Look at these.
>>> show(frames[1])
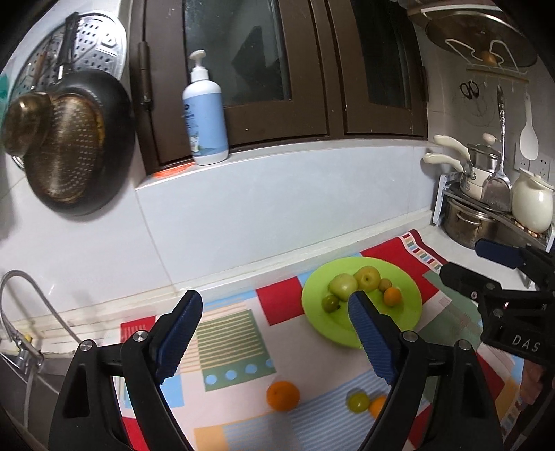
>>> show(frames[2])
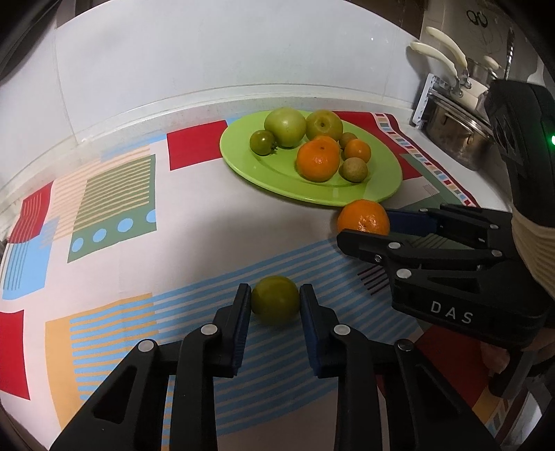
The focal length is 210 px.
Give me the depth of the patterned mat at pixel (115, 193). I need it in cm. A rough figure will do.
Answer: Around 18 centimeters.
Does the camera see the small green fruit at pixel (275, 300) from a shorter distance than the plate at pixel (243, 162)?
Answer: Yes.
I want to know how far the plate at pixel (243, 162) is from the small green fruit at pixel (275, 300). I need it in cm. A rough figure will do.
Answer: 14 centimeters
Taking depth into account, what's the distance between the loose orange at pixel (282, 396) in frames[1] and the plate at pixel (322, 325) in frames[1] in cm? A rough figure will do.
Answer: That's roughly 13 centimeters.
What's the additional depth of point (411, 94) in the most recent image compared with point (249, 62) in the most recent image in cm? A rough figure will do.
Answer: Just about 14 centimeters.
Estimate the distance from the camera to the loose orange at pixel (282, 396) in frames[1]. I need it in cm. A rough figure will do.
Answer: I'd estimate 20 centimeters.
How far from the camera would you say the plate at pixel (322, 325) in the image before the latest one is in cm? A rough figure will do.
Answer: 30 centimeters.
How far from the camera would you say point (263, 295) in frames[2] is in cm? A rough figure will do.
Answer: 11 centimeters from the camera.
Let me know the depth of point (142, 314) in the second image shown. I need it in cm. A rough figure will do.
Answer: The camera is 12 centimeters from point (142, 314) in the second image shown.
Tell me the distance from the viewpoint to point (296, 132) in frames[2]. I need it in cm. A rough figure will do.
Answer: It's about 22 centimeters away.
